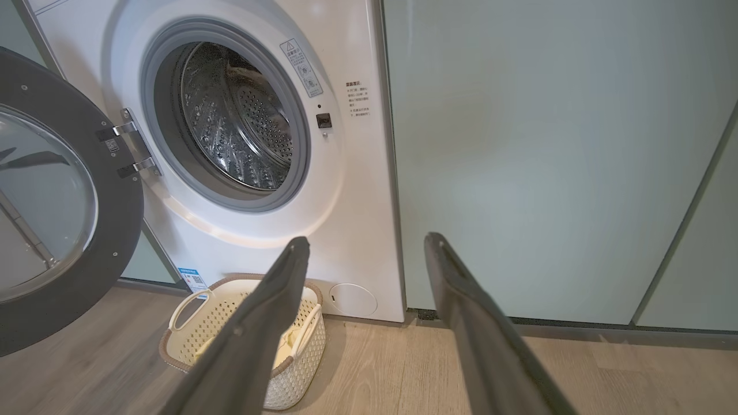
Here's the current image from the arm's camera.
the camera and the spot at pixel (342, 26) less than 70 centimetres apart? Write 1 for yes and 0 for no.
1
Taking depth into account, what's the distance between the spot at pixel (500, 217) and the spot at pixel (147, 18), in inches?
Approximately 25.0 inches
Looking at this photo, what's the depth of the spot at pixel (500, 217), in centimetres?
Approximately 45.3 centimetres
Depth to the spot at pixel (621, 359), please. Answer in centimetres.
Approximately 54.9 centimetres
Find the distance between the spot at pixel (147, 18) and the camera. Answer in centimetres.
Approximately 41.8 centimetres
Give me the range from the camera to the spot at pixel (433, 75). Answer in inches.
Approximately 14.3 inches
